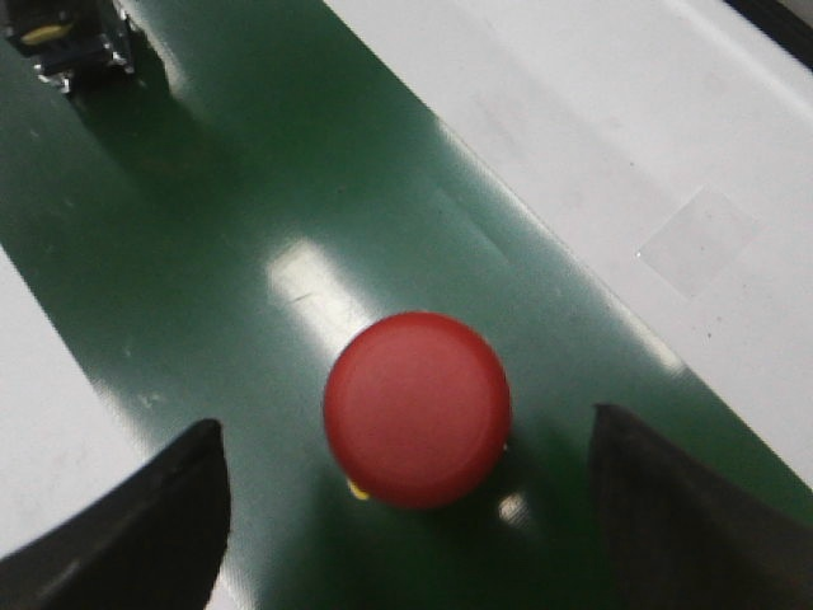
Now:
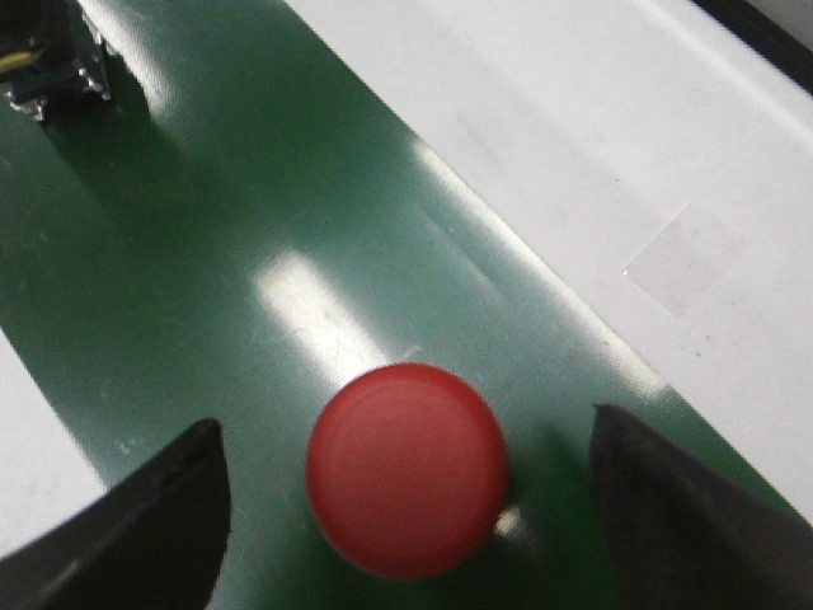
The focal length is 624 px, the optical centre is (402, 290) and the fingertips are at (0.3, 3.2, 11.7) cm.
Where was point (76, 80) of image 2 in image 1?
[102, 54]
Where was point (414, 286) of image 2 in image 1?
[424, 253]
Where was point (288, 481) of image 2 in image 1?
[302, 433]
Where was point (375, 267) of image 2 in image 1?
[386, 234]
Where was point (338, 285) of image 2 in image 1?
[351, 251]
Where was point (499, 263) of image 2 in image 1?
[510, 234]
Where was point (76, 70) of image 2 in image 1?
[102, 44]
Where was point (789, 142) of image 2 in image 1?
[801, 129]
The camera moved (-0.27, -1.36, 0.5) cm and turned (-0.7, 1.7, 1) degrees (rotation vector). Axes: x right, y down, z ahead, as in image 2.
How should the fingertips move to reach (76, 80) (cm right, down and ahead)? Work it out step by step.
Match in image 1: (102, 54)
Lens distortion: small
Corrected for the turn = (102, 54) rotated by (0.7, -1.7, -1) degrees = (73, 47)
Disparity in y = 47 − 80 = -33 px
Pixels from centre = 47 − 290 = -243 px
Depth = (focal length × move down − pixels from centre × move ahead) ÷ disparity = (624 × (-1.36) − (-243) × 0.5) ÷ (-33) = (-848.64 − (-121.5)) ÷ (-33) = -727.14 ÷ (-33) = 22.0 cm
Right of the camera ≈ -11.3 cm
Down from the camera ≈ -7.3 cm
From the fingertips = (right, down, depth) − fingertips = (-11.3, -7.3, 22.0) − (0.3, 3.2, 11.7) = (-11.6, -10.5, 10.3) cm
Between the fingers? no
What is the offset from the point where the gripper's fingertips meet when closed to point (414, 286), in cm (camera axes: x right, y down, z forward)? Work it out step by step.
Match in image 1: (424, 253)
Lens distortion: small
Corrected for the turn = (424, 253) rotated by (0.7, -1.7, -1) degrees = (405, 245)
Disparity in y = 245 − 286 = -41 px
Pixels from centre = 245 − 290 = -45 px
Depth = (focal length × move down − pixels from centre × move ahead) ÷ disparity = (624 × (-1.36) − (-45) × 0.5) ÷ (-41) = (-848.64 − (-22.5)) ÷ (-41) = -826.14 ÷ (-41) = 20.1 cm
Right of the camera = (x − centre x) × depth ÷ focal length = (414 − 402) × 20.1 ÷ 624 = 0.4 cm
Down from the camera = (y − centre y) × depth ÷ focal length = (286 − 290) × 20.1 ÷ 624 = -0.1 cm
From the fingertips = (right, down, depth) − fingertips = (0.4, -0.1, 20.1) − (0.3, 3.2, 11.7) = (0.1, -3.3, 8.4) cm
Between the fingers? no
